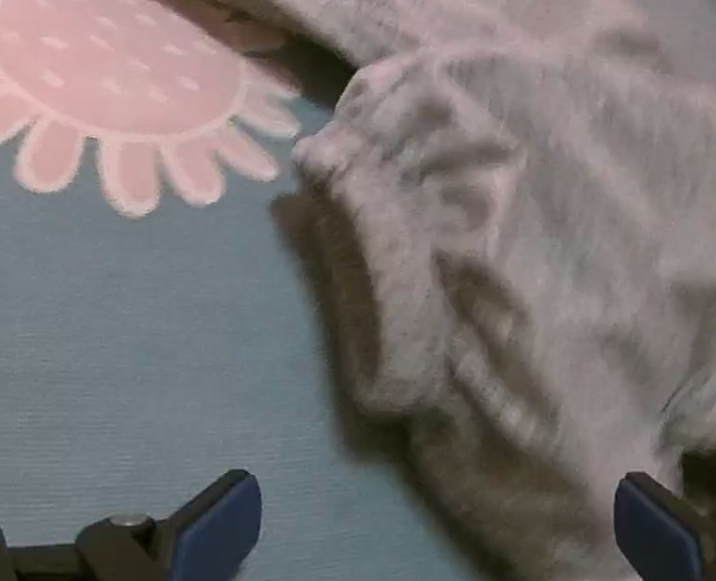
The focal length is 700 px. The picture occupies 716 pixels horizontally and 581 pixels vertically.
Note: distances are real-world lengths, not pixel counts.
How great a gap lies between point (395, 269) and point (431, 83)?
0.054 meters

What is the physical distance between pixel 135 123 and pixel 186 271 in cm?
5.4

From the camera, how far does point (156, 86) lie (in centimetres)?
22.2

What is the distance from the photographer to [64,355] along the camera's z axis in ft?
0.541

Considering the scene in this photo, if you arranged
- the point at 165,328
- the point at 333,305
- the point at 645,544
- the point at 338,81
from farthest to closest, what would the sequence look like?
the point at 338,81 > the point at 333,305 > the point at 165,328 > the point at 645,544

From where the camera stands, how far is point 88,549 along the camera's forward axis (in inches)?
3.45

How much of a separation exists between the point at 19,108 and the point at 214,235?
73mm

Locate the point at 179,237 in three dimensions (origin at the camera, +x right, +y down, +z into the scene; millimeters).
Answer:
(-52, -15, 200)

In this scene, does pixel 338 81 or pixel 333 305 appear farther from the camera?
pixel 338 81

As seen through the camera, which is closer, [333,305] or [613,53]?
[333,305]

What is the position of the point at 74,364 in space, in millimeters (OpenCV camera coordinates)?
(-71, 18, 165)

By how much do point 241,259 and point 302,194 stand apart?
37 mm

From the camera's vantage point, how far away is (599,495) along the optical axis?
184 millimetres

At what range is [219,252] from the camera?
0.670 ft

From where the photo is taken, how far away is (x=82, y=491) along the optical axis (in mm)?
153

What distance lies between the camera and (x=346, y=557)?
0.182m

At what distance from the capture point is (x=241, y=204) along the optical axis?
0.712ft

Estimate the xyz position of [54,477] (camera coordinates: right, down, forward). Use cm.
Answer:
(-7.2, 4.3, 15.0)

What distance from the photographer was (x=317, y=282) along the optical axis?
21.9 cm

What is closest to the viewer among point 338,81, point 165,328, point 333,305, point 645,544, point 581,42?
point 645,544

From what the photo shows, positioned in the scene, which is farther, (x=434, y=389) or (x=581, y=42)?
(x=581, y=42)

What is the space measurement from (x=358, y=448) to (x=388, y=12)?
0.621 feet
